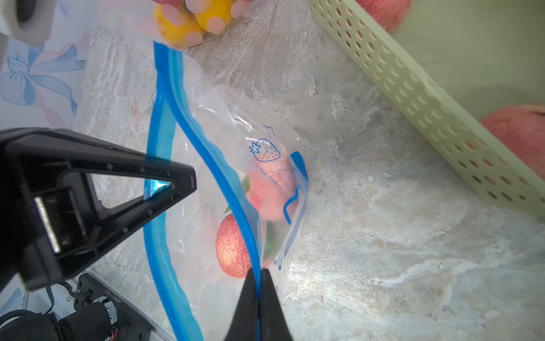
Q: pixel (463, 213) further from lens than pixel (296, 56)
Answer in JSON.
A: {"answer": false}
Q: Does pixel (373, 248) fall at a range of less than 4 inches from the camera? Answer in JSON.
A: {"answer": false}
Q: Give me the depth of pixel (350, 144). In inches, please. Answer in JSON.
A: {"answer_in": 8.8}
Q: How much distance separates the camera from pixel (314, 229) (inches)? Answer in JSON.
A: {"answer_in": 9.1}
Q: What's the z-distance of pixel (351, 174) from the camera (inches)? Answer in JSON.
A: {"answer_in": 8.7}
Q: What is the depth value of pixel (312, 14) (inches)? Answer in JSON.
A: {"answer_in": 9.3}
